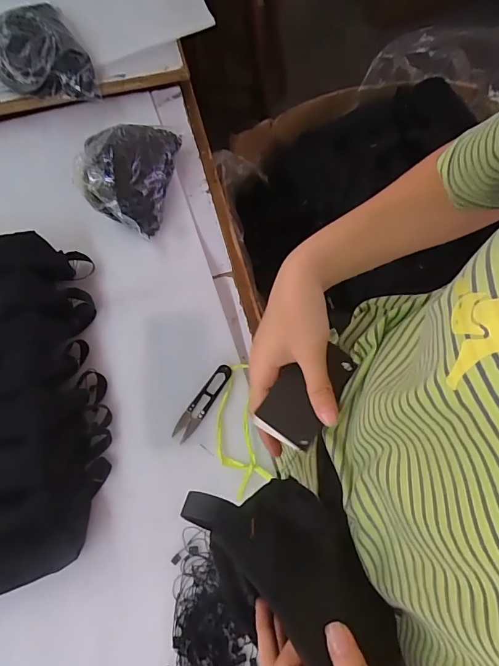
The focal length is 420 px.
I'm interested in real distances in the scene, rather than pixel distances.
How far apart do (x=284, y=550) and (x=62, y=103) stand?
64.4cm

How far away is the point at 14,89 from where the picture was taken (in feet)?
1.853

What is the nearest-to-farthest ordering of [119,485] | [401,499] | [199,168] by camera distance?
1. [401,499]
2. [119,485]
3. [199,168]

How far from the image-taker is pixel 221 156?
2.714ft

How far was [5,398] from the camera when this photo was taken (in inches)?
16.40

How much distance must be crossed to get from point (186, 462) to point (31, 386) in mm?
187

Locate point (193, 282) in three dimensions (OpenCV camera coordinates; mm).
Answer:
(-74, -67, 561)

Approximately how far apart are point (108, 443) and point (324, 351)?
30.3 centimetres

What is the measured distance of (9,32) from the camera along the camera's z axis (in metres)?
0.549

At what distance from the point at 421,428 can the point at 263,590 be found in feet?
0.451

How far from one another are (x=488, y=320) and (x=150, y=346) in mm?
413

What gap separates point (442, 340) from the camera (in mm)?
213

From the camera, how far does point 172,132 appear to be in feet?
1.961

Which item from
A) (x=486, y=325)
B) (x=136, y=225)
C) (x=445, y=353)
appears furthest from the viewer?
(x=136, y=225)

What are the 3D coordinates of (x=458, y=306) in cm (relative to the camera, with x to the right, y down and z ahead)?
(10.0, -1.3, 20.2)

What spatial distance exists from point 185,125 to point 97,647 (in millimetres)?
672

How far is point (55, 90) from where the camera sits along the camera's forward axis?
0.590 meters

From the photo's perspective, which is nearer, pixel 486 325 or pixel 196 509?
pixel 486 325

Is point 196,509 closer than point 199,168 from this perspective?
Yes

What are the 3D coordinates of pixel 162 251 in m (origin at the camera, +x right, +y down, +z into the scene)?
(-0.119, -0.111, 0.577)

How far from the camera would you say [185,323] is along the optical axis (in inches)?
21.20

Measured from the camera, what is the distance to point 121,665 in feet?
1.410

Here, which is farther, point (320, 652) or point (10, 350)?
point (10, 350)
